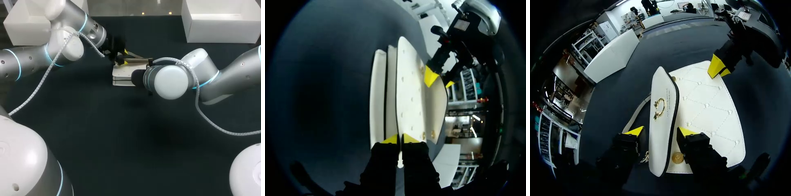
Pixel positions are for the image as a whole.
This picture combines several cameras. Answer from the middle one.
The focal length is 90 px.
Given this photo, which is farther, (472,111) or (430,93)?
(472,111)

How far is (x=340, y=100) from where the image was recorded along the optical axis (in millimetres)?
96

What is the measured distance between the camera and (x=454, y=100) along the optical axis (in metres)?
2.086

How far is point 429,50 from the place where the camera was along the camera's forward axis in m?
0.393

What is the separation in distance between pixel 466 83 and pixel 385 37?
2599mm

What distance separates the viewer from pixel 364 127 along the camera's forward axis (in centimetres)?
12.1

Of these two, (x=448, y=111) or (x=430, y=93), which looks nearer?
(x=430, y=93)

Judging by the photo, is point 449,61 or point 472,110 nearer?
point 449,61

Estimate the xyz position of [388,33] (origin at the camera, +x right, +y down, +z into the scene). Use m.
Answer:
(-0.031, -0.180, 0.176)

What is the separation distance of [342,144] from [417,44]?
0.410 meters

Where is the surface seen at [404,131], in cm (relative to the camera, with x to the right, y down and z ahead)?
(0.7, 4.1, 11.2)

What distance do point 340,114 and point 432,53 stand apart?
495 millimetres

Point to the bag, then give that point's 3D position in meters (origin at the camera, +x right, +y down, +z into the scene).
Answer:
(408, 81), at (0.012, -0.030, 0.129)

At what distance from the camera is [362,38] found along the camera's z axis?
12.2cm

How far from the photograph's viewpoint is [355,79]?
4.54 inches

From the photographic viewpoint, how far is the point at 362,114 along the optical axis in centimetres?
12.1

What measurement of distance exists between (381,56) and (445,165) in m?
0.524

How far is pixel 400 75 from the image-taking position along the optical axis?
115 millimetres
